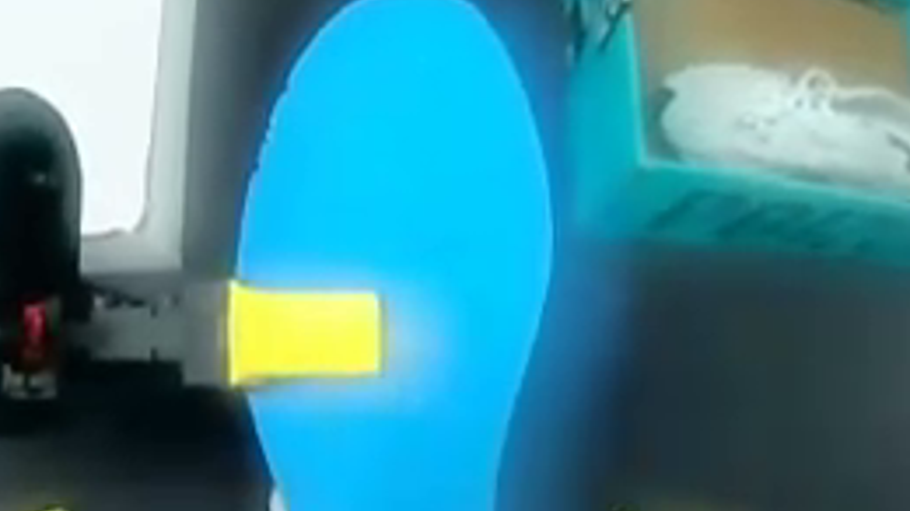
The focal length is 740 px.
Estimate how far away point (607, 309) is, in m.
0.554
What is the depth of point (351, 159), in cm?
20.9
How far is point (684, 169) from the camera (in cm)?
41.5
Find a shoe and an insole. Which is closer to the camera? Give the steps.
Shoe: at (729, 113), depth ≈ 51.0 cm
Insole: at (400, 162), depth ≈ 20.5 cm
Depths: 20.5 < 51.0
Answer: insole
